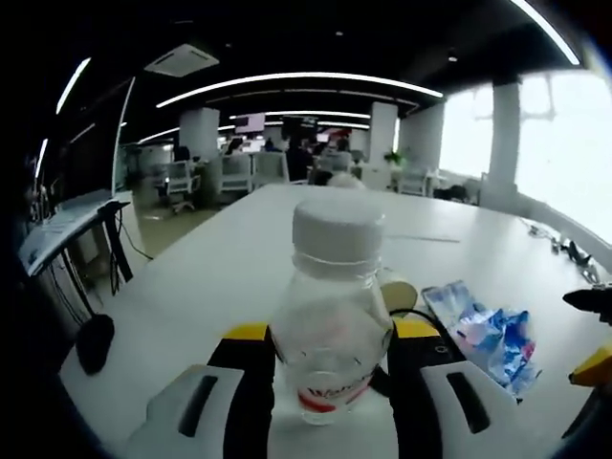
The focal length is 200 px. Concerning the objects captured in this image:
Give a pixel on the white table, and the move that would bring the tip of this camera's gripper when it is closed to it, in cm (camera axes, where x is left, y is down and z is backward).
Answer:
(210, 277), offset (18.7, 2.0, -16.8)

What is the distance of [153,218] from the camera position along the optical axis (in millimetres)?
2595

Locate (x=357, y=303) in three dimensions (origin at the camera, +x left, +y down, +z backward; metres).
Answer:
(-0.011, 0.025, -0.071)

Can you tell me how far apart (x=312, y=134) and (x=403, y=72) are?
7.947 ft

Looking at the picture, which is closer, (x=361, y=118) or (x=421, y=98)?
(x=421, y=98)

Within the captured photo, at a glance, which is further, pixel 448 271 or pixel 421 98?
pixel 421 98

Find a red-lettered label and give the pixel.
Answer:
[335, 394]

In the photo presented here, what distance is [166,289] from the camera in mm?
244

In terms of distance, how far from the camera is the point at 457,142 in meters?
3.091

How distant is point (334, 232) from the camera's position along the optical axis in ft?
0.207

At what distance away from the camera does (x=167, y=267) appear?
29.6 cm

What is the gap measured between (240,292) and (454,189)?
276.6 centimetres

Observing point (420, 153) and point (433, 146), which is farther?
point (420, 153)

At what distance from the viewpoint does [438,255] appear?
414 millimetres

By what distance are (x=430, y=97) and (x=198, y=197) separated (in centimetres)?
559.4

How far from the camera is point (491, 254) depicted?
0.427 meters

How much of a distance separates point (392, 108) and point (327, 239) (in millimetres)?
6189

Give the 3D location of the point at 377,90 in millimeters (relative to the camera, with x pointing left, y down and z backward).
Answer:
(-1329, -3761, -4180)

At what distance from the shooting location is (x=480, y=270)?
1.174 feet
